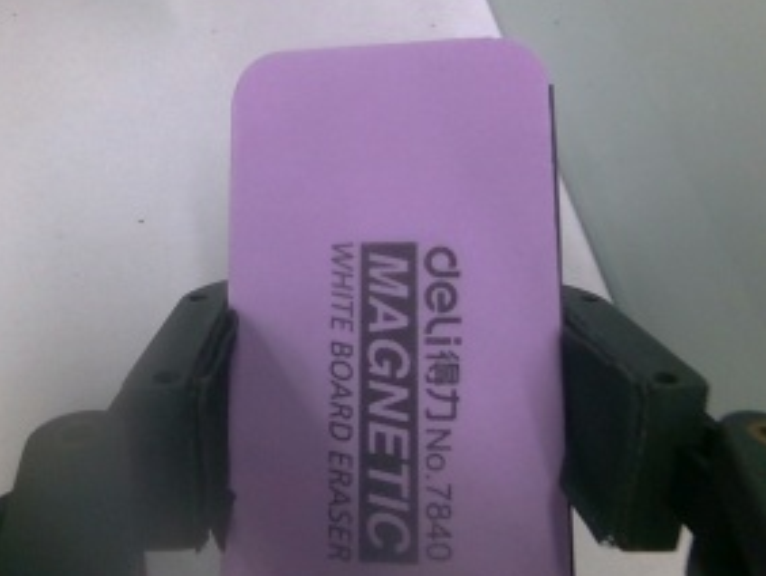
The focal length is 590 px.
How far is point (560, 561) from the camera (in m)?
0.07
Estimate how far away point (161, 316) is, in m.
0.15
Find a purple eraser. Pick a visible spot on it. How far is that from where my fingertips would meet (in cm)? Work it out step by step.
Where the fingertips would meet: at (379, 322), depth ~ 11.2 cm
Purple eraser: at (403, 514), depth ~ 7.2 cm
Forward = object depth - fingertip depth = 7.2 - 11.2 = -4.0 cm
Right of the fingertips ~ 0.0 cm
Down from the fingertips ~ 2.1 cm
Distance = sqrt(forward**2 + right**2 + down**2) = sqrt((-4.0)**2 + 0.0**2 + 2.1**2) = 4.5 cm
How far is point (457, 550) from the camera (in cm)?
7.1
